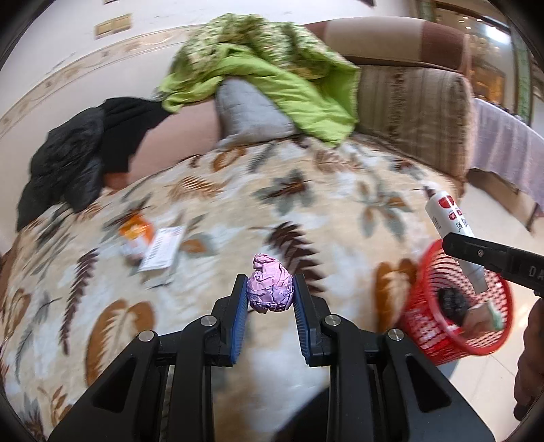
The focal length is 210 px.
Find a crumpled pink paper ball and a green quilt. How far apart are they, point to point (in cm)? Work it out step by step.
Crumpled pink paper ball: at (270, 289), depth ≈ 10.3 cm
Green quilt: at (272, 75), depth ≈ 58.9 cm
Gap in the image plane ≈ 55.9 cm
Depth gap = 58.9 − 10.3 = 48.6 cm
Straight-line distance = √(gap in the image plane² + depth gap²) = √(55.9² + 48.6²) = 74.1 cm
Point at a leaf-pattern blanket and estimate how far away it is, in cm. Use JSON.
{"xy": [306, 190], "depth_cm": 40.1}
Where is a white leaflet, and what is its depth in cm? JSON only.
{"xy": [163, 250], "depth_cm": 27.3}
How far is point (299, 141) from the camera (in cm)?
65.4
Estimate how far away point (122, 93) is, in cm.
59.5
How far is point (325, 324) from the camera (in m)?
0.07
